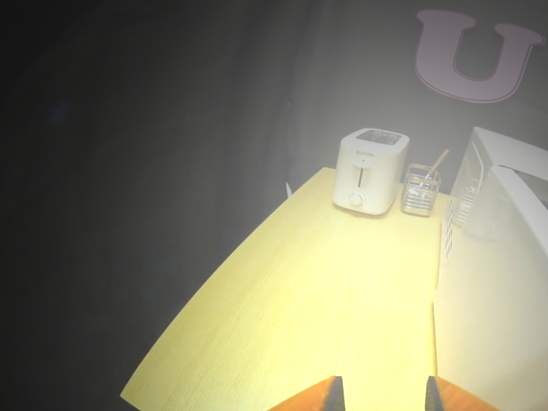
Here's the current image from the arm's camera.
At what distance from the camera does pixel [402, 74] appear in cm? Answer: 64.0
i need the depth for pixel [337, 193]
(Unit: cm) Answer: 58.5
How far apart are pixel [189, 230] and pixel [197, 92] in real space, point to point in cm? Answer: 28.6
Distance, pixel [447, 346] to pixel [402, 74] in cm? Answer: 71.4
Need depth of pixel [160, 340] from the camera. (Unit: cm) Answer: 30.8
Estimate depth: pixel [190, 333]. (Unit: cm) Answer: 31.8
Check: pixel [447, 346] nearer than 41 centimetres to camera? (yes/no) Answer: Yes.
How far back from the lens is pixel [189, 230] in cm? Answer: 54.4
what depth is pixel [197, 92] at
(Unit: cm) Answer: 48.6
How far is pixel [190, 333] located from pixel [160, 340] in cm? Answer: 4.3
